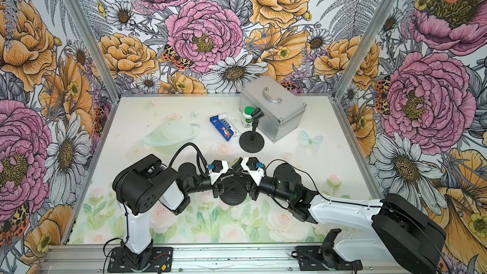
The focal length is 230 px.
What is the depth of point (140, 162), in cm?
57.0
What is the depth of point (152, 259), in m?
0.750
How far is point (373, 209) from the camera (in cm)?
48.5
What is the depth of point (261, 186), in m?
0.723
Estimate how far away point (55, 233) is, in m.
0.808
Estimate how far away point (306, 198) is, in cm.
65.6
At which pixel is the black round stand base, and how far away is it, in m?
(246, 144), 1.034 m
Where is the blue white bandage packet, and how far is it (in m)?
(221, 121), 1.079 m
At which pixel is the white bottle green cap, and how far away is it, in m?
(246, 121), 1.071 m
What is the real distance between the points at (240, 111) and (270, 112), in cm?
22.9
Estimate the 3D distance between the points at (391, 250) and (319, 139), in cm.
64.0
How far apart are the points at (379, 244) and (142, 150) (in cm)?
86.7
